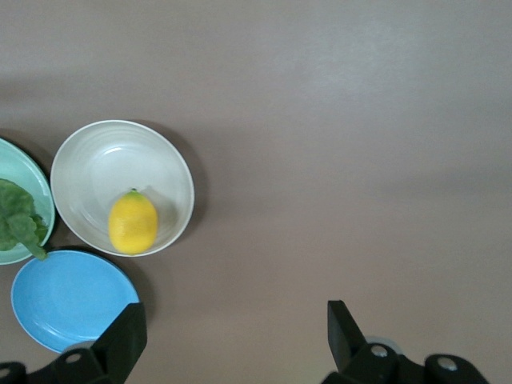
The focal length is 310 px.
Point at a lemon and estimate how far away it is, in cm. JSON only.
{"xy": [133, 221], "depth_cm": 39.4}
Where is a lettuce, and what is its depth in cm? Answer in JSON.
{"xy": [17, 220], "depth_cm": 43.2}
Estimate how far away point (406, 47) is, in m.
0.40
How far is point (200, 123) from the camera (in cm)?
42.5
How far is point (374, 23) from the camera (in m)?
0.39
